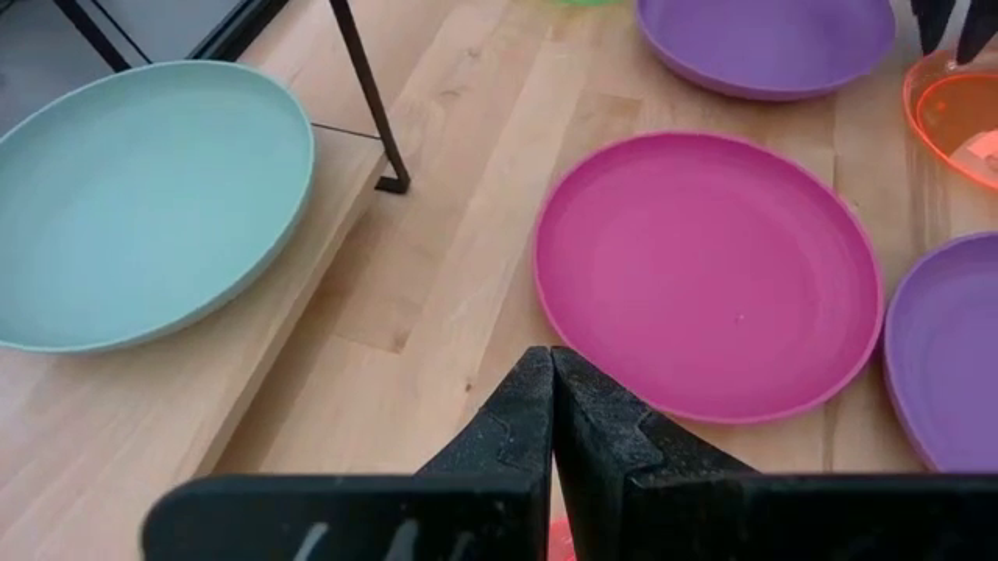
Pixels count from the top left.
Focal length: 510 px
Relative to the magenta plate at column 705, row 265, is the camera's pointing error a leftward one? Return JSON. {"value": "yes"}
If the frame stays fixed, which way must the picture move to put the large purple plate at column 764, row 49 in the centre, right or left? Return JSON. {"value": "left"}
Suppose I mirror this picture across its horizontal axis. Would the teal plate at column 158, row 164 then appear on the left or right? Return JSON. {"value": "left"}
